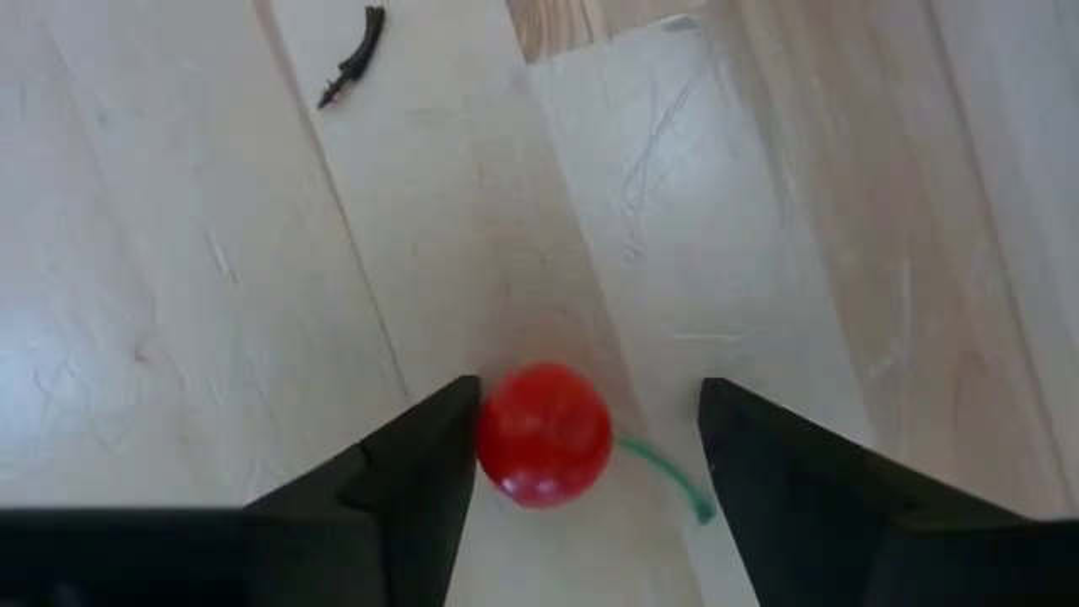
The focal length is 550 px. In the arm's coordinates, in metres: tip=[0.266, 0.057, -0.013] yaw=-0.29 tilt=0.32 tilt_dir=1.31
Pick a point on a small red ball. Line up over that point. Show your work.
Small red ball: pixel (545, 439)
Going straight down, the gripper lands at: (593, 398)
Gap right in the image ≈ -0.010 m
Gap up in the image ≈ -0.004 m
Image right, in the arm's axes = (cos(yaw), sin(yaw)) = (cos(-0.29), sin(-0.29)) = (0.958, -0.286)
Image up, in the arm's axes = (-sin(yaw), cos(yaw)) = (0.286, 0.958)
Move = gap right × image right + gap up × image up = -0.010 × (0.958, -0.286) + (-0.004) × (0.286, 0.958) = (-0.011, -0.001) m
Goal = tip + move = (0.266, 0.057) + (-0.011, -0.001) = (0.255, 0.056) m
Length of the move = √((-0.011)² + (-0.001)²) = 0.011 m
Lined up before the move (within 0.02 m)? 0.011 < 0.02, so yes
